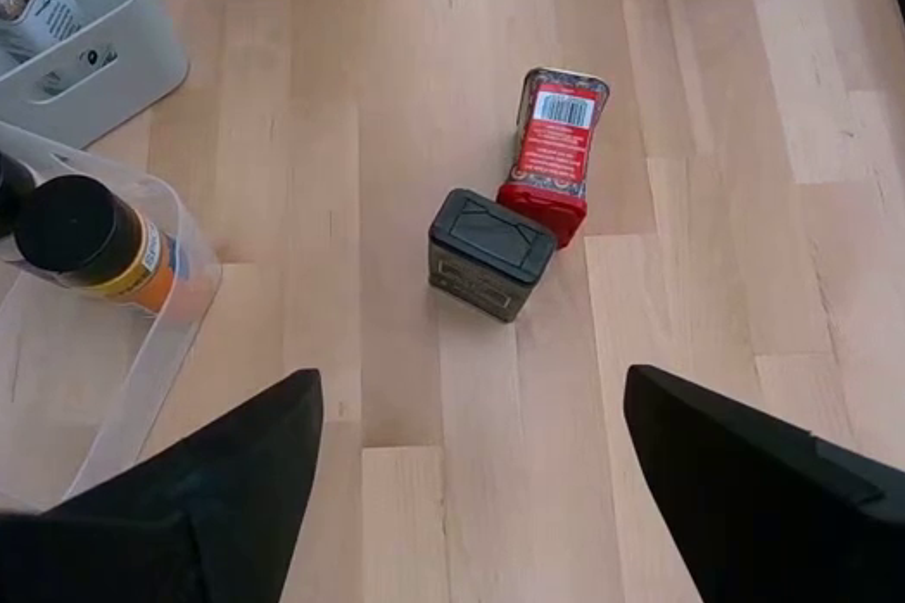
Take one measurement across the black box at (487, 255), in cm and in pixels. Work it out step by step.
Actual size: about 5.7 cm
Edge pixels: (430, 227), (537, 280)
Apparent size = sqrt((537 - 430)^2 + (280 - 227)^2) = 119 px
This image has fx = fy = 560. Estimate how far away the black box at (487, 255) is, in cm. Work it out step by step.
Depth = focal length * actual size / apparent size = 560 * 5.7 / 119 = 26.8 cm
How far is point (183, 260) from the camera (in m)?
0.302
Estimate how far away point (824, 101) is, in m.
0.376
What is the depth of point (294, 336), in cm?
34.1
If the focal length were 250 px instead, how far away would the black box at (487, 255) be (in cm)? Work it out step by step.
Depth = focal length * actual size / apparent size = 250 * 5.7 / 119 = 12.0 cm
